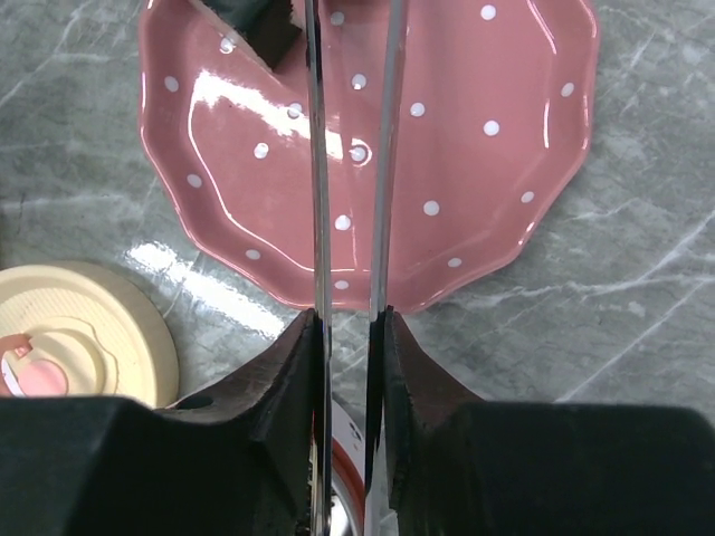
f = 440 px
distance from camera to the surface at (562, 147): 0.184 metres
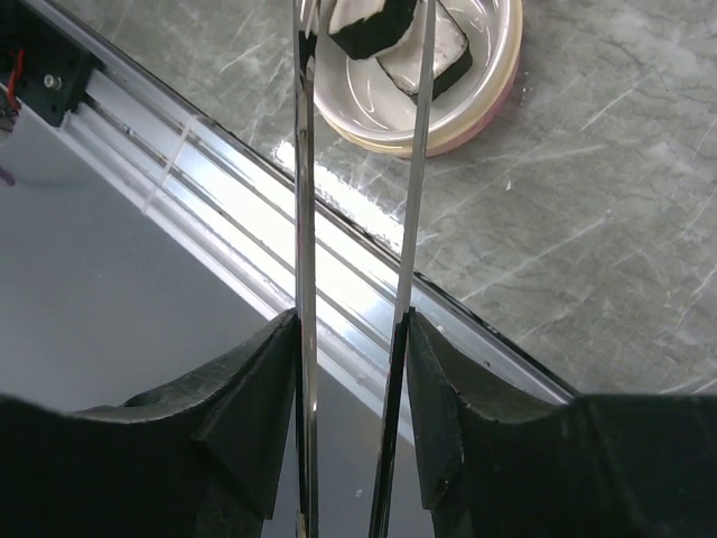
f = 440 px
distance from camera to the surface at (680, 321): 0.236 metres
